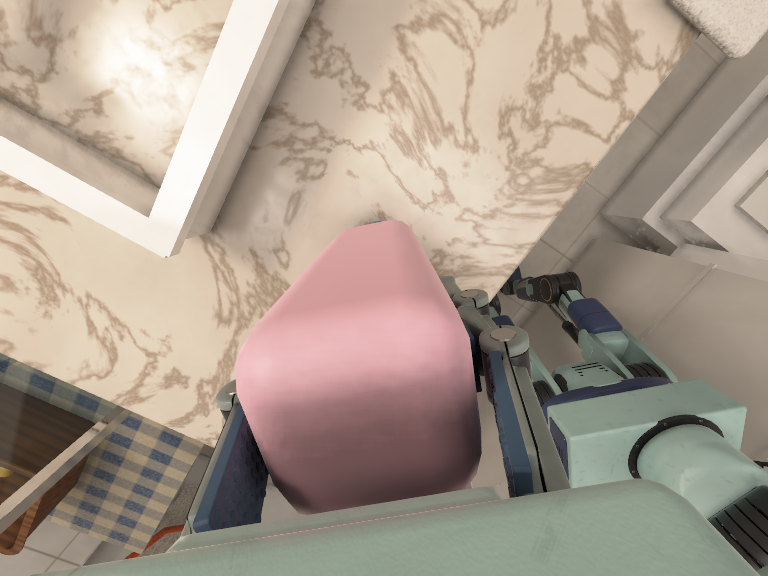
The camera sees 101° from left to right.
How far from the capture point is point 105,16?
1.629ft

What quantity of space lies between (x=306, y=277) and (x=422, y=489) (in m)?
0.079

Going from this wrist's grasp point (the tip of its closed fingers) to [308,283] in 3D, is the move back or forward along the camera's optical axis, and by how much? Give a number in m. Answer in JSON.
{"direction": "back", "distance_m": 0.059}

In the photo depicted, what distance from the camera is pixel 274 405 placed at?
0.247 feet

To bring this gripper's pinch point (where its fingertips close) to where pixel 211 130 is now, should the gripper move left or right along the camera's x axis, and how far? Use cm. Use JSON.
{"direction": "left", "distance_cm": 22.6}

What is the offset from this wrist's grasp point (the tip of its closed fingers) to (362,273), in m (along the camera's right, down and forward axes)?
(-0.004, -0.024, -0.061)

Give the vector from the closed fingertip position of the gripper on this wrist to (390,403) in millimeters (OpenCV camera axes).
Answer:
(5, 8, -95)

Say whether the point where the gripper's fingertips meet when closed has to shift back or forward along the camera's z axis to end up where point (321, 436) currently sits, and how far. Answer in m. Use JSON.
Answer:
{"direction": "back", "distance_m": 0.092}

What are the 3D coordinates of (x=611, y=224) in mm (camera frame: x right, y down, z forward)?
(1038, -290, 1447)

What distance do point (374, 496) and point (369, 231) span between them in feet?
0.494

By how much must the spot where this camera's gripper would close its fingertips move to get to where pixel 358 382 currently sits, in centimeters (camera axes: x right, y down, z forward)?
(-0.2, 0.3, -9.6)

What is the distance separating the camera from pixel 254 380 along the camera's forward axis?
76mm

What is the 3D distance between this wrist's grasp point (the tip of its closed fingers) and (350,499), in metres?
0.093

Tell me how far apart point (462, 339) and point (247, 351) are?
5.4cm

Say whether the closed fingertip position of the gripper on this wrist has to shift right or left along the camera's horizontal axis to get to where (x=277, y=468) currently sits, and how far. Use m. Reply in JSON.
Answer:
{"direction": "left", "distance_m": 0.025}

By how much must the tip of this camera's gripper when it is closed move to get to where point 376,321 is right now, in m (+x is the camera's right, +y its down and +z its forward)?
(0.002, -0.011, -0.093)

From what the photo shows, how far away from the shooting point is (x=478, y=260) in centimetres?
62.4

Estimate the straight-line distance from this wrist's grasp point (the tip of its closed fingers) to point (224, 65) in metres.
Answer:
0.425

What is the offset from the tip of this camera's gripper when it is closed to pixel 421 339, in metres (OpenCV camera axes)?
(0.012, -0.007, -0.096)

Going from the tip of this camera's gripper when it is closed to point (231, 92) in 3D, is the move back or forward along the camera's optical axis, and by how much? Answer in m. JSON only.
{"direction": "forward", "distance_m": 0.239}
